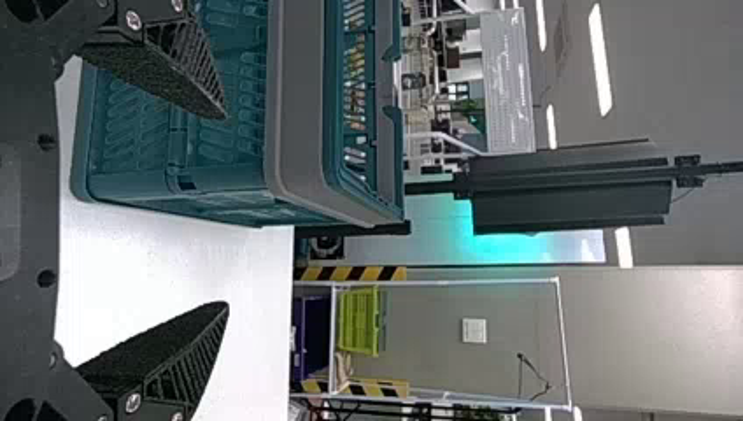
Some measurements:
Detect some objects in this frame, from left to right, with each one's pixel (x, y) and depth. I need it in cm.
1. teal plastic crate: [134, 148], 32.8 cm
2. lime green crate: [360, 309], 191.7 cm
3. white pegboard: [505, 53], 172.1 cm

